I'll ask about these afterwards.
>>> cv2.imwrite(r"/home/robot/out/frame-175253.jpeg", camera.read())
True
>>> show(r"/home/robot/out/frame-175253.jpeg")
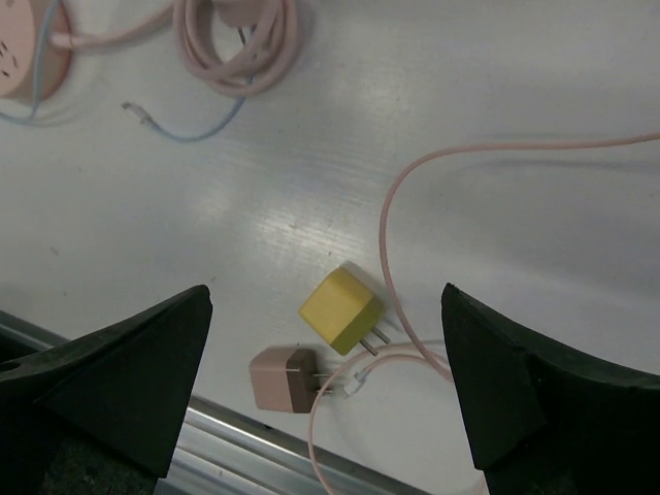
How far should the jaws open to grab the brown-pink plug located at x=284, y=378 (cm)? Approximately 5.0 cm.
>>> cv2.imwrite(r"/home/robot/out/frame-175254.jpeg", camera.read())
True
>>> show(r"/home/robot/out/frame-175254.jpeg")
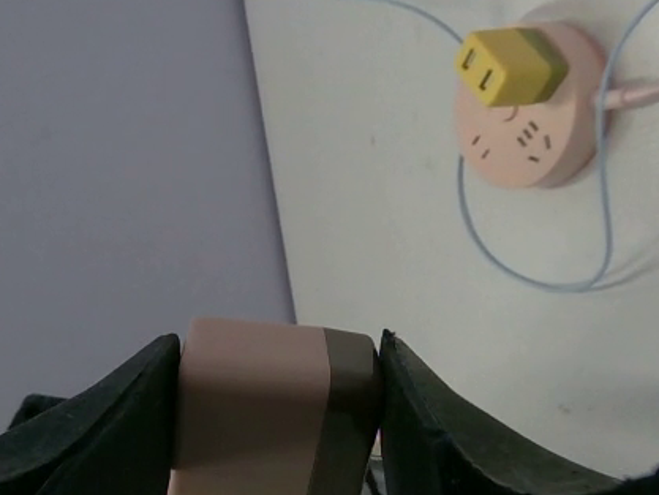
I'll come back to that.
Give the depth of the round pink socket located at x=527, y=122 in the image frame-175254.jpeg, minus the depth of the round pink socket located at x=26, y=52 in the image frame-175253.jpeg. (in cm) 7.5 cm.
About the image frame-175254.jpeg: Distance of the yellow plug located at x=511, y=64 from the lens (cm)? Approximately 32.6 cm.
